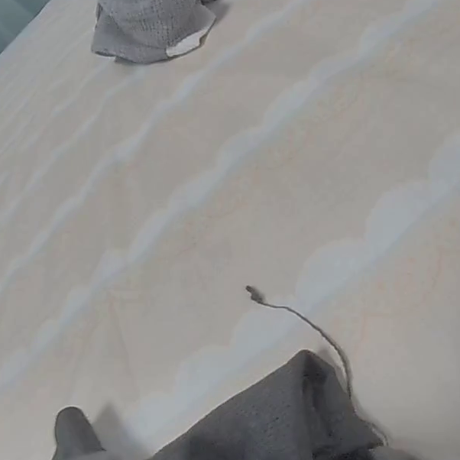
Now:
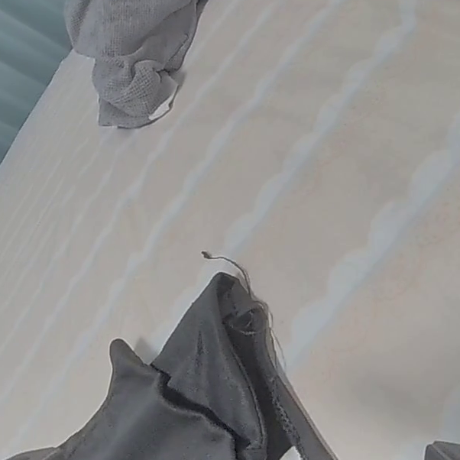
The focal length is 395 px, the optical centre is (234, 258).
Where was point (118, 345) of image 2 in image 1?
[71, 418]
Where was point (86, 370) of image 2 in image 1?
[12, 412]
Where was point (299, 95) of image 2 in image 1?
[453, 60]
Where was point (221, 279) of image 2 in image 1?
[306, 364]
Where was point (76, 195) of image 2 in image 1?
[42, 141]
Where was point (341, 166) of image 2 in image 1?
out of view
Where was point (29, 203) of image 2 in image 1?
out of view
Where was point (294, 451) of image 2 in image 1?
out of view
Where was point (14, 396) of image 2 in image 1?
out of view
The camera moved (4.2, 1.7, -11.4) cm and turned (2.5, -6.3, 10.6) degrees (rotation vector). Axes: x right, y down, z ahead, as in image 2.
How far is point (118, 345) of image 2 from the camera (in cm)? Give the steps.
Same point in image 1: (71, 418)
Lens distortion: too large to triangulate
Depth by eye ≈ 24.7 cm
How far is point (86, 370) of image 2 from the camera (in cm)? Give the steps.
Same point in image 1: (12, 412)
Lens distortion: too large to triangulate
Depth by eye ≈ 30.2 cm
